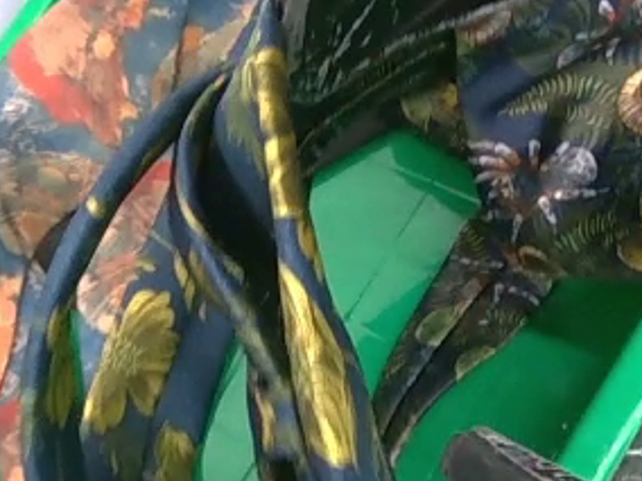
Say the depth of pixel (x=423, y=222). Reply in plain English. About 30.7 cm.
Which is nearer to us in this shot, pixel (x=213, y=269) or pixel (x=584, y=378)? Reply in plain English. That would be pixel (x=213, y=269).
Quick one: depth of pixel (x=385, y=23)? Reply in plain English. I'd say 17.7 cm.
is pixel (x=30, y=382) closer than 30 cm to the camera yes
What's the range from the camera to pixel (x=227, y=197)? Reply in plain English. Roughly 18.5 cm from the viewpoint.
